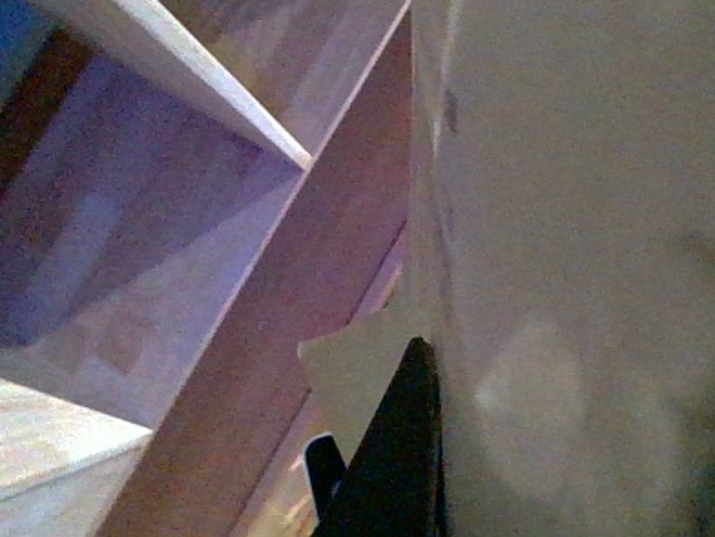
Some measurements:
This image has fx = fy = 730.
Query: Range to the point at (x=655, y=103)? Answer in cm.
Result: Around 6.1 centimetres.
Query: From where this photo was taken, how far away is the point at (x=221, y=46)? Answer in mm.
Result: The camera is 814 millimetres from the point at (x=221, y=46).
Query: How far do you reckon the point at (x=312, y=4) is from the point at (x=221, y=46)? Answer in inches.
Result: I get 4.5 inches.
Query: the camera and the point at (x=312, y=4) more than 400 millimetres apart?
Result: yes
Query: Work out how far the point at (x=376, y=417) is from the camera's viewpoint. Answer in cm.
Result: Roughly 8.3 centimetres from the viewpoint.
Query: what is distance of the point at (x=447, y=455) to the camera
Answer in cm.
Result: Its depth is about 8.4 centimetres.
